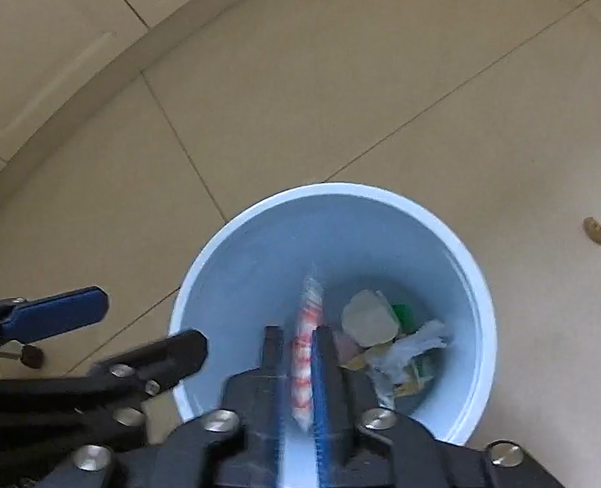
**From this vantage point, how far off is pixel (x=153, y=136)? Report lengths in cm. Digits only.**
68

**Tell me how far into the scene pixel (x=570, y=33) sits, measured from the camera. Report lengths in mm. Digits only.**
523

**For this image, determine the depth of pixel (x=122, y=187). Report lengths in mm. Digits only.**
667

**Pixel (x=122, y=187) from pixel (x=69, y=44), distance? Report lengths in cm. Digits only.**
30

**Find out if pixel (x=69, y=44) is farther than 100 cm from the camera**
nope

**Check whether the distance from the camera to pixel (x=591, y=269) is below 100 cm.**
yep

